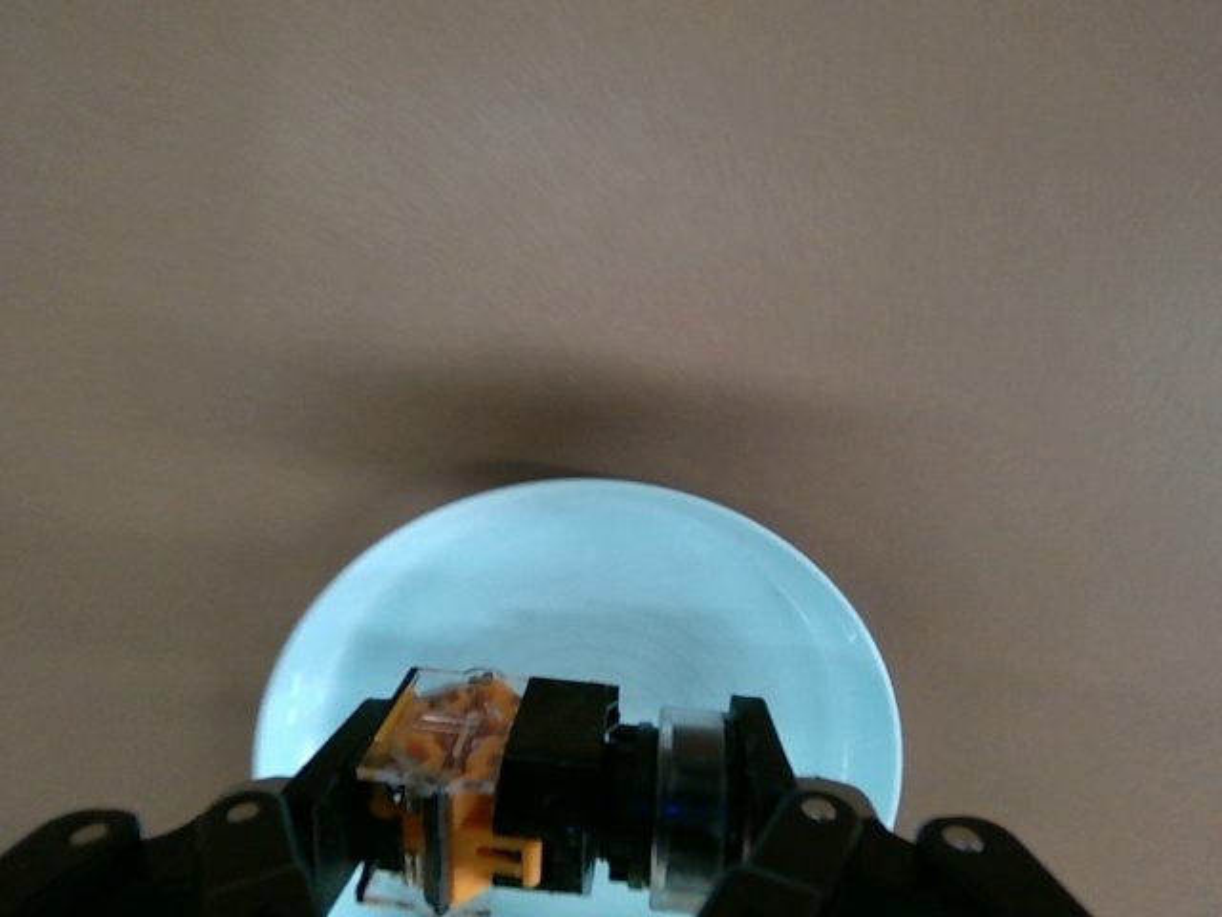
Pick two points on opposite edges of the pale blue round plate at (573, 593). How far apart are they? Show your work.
Actual size ≈ 16.1 cm
Edge pixels: (304, 618), (883, 662)
Size in the image = √((883 - 304)² + (662 - 618)²) = 581 px
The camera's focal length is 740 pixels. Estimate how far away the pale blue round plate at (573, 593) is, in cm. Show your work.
Depth = focal length × actual size / size in the image = 740 × 16.1 / 581 = 20.5 cm
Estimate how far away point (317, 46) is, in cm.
18.5
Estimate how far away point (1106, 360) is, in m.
0.21
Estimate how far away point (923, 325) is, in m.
0.21
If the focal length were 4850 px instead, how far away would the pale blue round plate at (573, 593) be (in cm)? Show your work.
Depth = focal length × actual size / size in the image = 4850 × 16.1 / 581 = 134.4 cm
